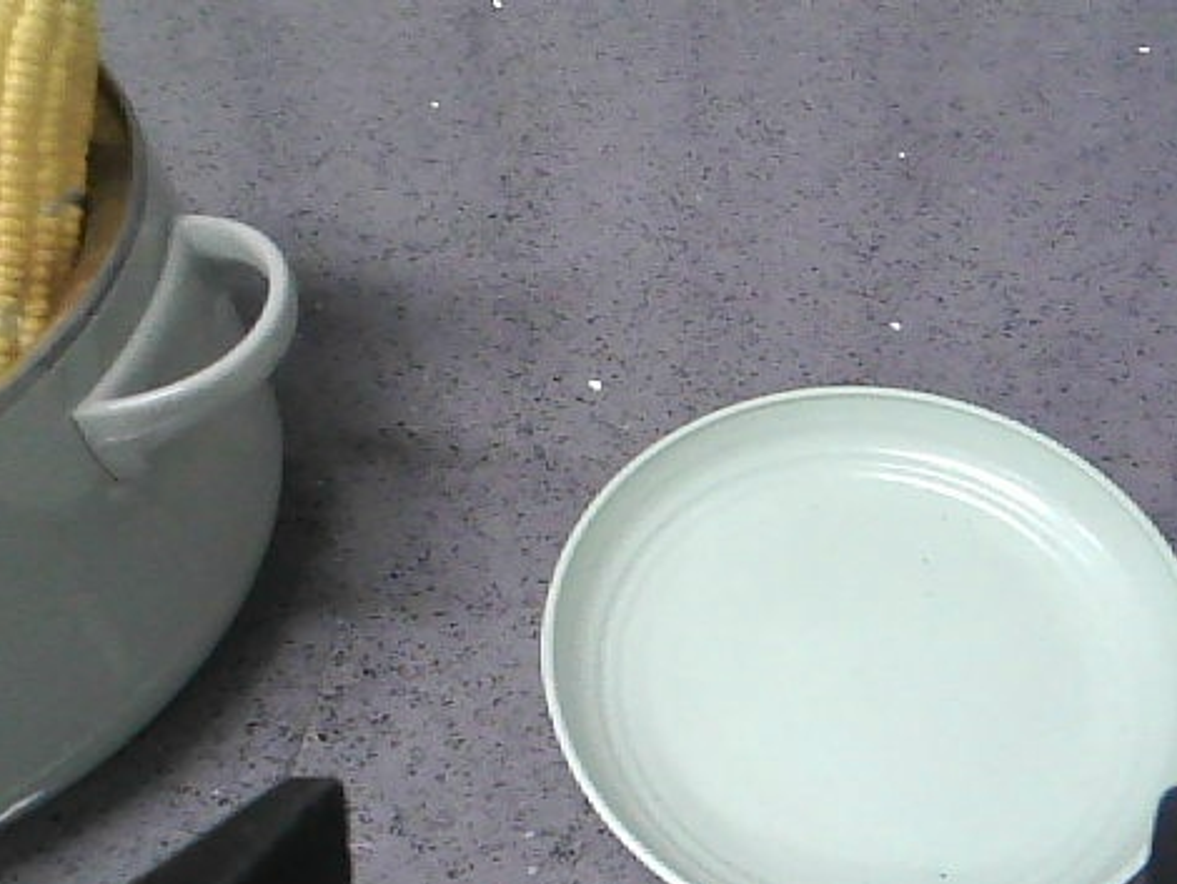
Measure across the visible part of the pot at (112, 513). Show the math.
True span ≈ 16.5 cm
Edge pixels: (89, 769), (147, 148)
Span in pixels = √((147 − 89)² + (769 − 148)²) = 624 px
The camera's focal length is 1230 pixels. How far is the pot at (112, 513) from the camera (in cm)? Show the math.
Depth = focal length × true span ÷ span in pixels = 1230 × 16.5 ÷ 624 = 32.5 cm
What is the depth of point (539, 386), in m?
0.461
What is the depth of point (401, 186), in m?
0.529
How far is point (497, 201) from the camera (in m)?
0.525
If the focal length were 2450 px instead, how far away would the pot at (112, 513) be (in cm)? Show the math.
Depth = focal length × true span ÷ span in pixels = 2450 × 16.5 ÷ 624 = 64.8 cm
